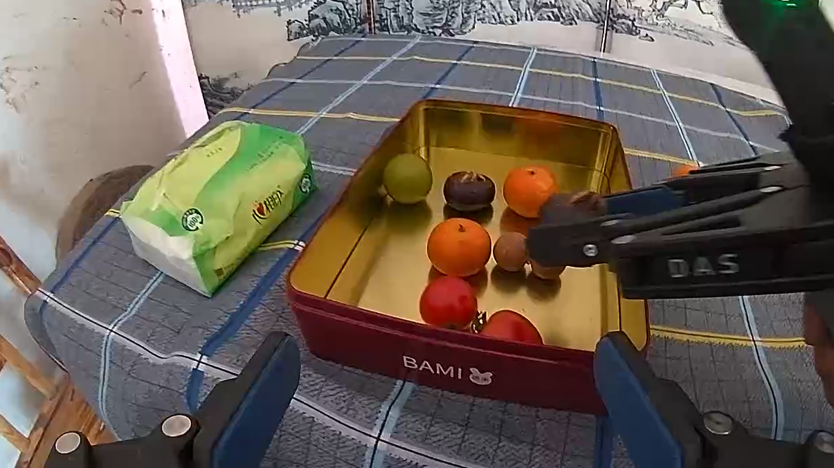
If the robot grabbed at the view's centre and missed the green tissue pack, on which side of the green tissue pack did that attempt land, right or left?
[A] left [B] right
B
Would a person facing the camera need to reach to their left to get the green tissue pack?
[A] no [B] yes
A
